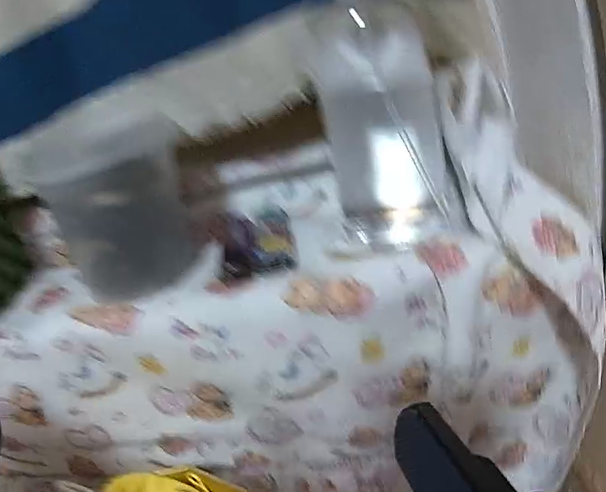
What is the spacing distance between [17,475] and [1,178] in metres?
0.250

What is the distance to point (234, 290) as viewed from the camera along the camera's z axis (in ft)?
0.848

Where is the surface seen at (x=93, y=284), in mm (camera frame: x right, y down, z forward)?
(-128, 23, 265)

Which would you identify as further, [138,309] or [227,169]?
[227,169]

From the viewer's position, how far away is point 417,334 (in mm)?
267

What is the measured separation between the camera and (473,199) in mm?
263

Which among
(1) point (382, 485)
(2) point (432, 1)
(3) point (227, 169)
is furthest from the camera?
(3) point (227, 169)

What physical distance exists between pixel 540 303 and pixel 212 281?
8.01 inches

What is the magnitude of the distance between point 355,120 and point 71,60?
199 millimetres

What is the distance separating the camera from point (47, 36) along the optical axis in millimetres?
267

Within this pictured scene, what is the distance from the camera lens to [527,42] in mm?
261

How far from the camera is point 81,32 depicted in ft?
0.888

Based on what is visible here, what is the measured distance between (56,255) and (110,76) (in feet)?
0.510

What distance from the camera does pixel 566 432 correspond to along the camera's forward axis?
288 millimetres

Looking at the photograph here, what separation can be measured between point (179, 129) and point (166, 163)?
40 millimetres

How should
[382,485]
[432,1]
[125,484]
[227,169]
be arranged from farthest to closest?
[227,169] > [382,485] > [125,484] > [432,1]

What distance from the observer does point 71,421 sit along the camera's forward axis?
27.4 cm

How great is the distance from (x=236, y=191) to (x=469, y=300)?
0.606 feet

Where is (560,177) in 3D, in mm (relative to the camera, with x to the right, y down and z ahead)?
(173, -46, 273)

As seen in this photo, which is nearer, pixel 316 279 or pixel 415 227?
pixel 316 279

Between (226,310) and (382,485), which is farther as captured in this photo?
(382,485)

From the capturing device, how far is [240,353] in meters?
0.254

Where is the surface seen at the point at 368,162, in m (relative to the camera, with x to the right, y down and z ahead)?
(0.042, -0.051, 0.284)
